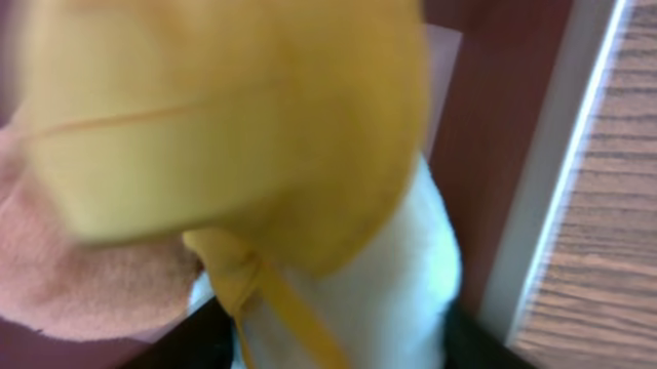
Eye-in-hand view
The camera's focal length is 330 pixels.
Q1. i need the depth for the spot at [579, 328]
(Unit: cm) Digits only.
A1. 17.4

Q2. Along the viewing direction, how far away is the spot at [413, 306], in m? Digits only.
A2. 0.064

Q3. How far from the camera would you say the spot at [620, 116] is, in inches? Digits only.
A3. 6.1

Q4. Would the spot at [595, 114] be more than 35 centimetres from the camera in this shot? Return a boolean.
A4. false

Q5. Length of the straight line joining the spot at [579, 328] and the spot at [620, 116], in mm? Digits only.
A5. 110

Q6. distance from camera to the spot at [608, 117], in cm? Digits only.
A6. 15.6

